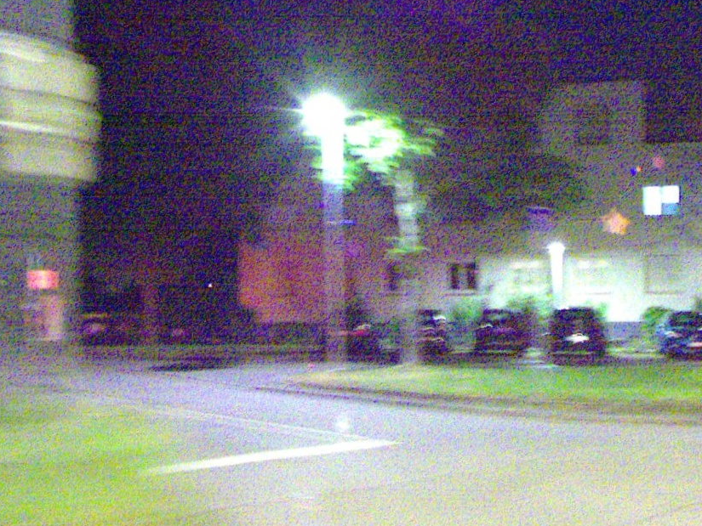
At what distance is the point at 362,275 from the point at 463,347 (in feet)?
26.4

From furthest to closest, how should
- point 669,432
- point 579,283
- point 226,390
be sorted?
point 579,283
point 226,390
point 669,432

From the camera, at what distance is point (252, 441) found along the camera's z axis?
35.9 ft

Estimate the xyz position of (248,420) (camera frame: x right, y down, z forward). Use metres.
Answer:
(-1.62, 2.40, 13.17)

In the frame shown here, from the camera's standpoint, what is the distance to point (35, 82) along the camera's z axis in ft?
18.3

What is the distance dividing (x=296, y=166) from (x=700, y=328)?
19423 millimetres

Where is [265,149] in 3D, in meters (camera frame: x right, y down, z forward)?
(-3.38, -4.25, 32.94)

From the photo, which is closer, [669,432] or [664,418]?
[669,432]

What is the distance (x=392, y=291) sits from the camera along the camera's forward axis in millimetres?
38685

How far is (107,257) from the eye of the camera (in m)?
31.2

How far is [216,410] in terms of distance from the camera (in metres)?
14.7

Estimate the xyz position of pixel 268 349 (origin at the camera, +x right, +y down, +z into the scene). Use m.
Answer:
(-3.16, 3.20, 31.90)

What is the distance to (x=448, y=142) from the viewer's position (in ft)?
62.8

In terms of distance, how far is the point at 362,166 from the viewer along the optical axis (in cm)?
2225

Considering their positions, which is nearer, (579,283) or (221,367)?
(221,367)

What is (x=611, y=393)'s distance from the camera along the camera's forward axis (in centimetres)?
1352

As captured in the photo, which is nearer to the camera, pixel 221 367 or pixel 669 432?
pixel 669 432

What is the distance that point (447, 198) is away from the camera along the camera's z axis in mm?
22456

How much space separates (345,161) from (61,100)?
15280 mm

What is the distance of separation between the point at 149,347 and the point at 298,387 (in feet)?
49.2

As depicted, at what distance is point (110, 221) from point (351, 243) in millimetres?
12665

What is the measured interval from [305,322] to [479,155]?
19.7 metres

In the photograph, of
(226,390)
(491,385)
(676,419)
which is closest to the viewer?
(676,419)
